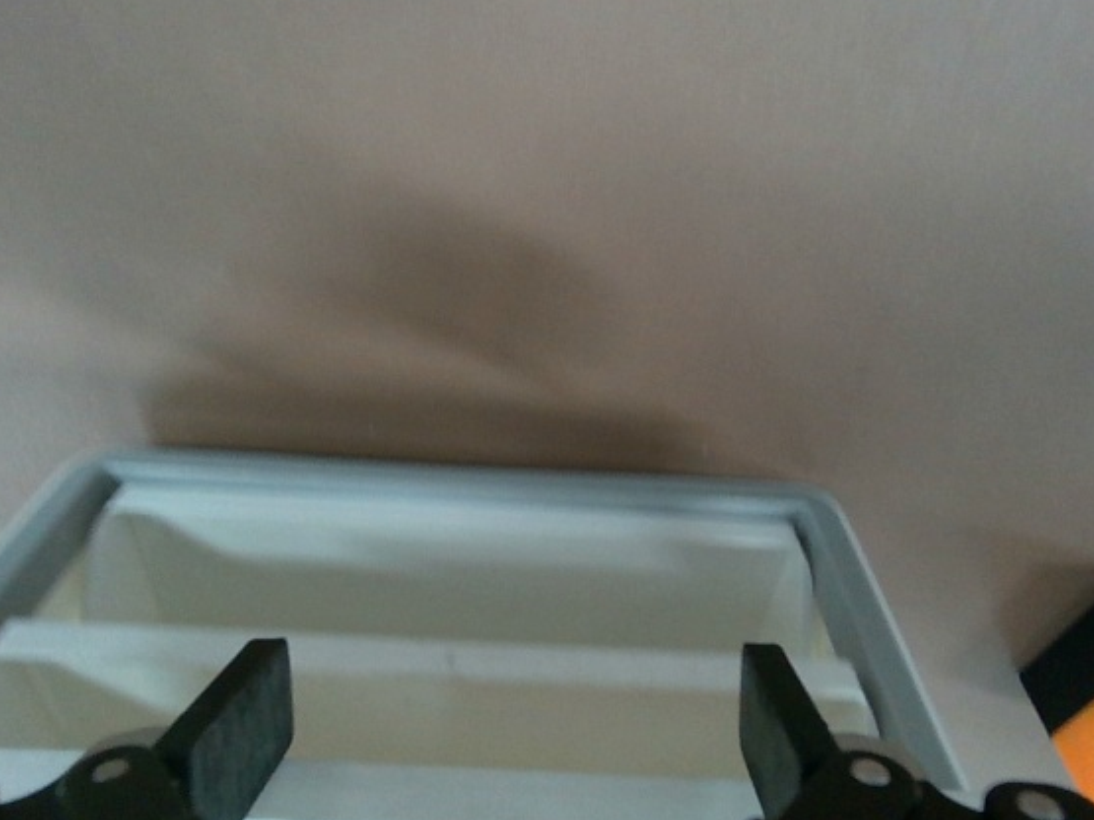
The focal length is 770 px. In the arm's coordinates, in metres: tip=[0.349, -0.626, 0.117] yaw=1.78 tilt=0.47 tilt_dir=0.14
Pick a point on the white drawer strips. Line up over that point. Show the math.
White drawer strips: pixel (440, 677)
Spot straight below the gripper: (545, 382)
Error right in the image: about -0.026 m
Error up in the image: about -0.042 m
Image right, in the arm's axes = (cos(yaw), sin(yaw)) = (cos(1.78), sin(1.78)) = (-0.208, 0.978)
Image up, in the arm's axes = (-sin(yaw), cos(yaw)) = (-0.978, -0.208)
Move = error right * image right + error up * image up = -0.026 * (-0.208, 0.978) + (-0.042) * (-0.978, -0.208) = (0.046, -0.017) m
New position = tip + move = (0.349, -0.626) + (0.046, -0.017) = (0.395, -0.643) m
Distance to move = sqrt(0.046^2 + (-0.017)^2) = 0.049 m
Lined up before moving (within 0.02 m)? 0.049 >= 0.02, so no
